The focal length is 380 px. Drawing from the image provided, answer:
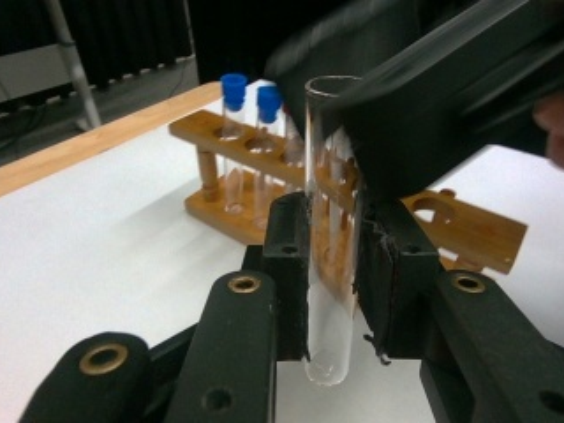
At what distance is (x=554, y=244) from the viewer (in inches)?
11.91

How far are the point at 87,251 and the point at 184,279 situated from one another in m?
0.086

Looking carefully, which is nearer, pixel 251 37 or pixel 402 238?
pixel 402 238

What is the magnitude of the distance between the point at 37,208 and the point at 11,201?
0.030m

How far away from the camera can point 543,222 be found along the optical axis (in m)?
0.323

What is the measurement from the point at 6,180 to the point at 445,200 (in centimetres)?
43.8

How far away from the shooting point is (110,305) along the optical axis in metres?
0.262

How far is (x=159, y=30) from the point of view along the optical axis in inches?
91.94

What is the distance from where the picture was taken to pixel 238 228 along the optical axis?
0.302m

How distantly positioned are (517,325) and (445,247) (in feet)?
0.454

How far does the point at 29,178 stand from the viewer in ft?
1.382

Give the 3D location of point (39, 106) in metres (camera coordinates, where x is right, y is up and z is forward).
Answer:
(-1.246, 0.540, 2.010)

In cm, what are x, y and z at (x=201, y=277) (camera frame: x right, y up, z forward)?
(-5.8, -4.8, 28.1)

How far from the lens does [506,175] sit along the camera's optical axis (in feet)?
1.246

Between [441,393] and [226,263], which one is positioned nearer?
[441,393]

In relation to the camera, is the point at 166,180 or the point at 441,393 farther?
the point at 166,180

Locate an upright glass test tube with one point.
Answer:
(330, 265)

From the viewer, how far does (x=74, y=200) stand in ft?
1.171
